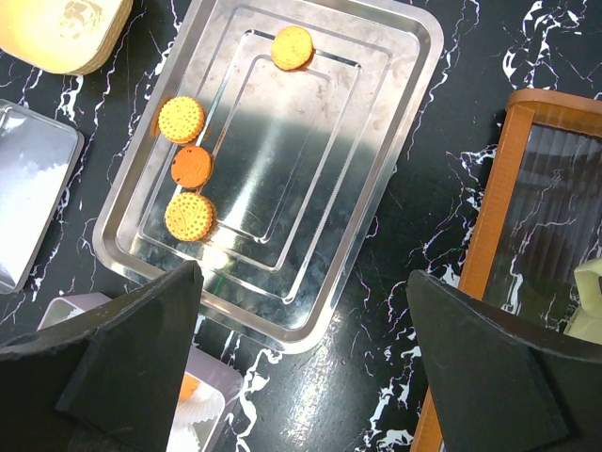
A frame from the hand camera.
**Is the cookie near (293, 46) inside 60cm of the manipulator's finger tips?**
Yes.

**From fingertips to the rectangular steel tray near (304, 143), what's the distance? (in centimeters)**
Around 23.8cm to the rectangular steel tray near (304, 143).

